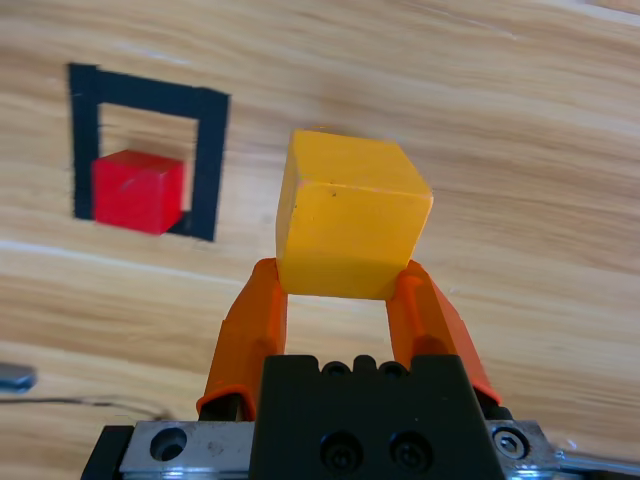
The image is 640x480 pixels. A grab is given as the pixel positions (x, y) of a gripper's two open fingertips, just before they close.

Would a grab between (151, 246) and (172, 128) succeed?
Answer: Yes

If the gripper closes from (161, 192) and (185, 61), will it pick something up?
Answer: No

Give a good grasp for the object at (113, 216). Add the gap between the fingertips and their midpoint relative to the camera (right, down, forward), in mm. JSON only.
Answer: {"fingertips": [[125, 238], [175, 129]], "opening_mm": 86, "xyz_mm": [-113, -40, 257]}

